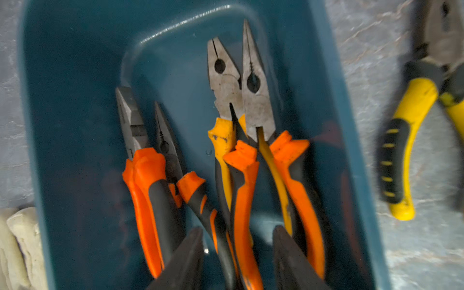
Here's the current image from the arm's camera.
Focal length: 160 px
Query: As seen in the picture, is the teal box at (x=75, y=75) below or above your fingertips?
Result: above
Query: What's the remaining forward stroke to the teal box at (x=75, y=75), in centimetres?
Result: 6.2 centimeters
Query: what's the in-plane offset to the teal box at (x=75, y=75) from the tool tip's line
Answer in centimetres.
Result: left by 11.4 centimeters, up by 7.6 centimeters
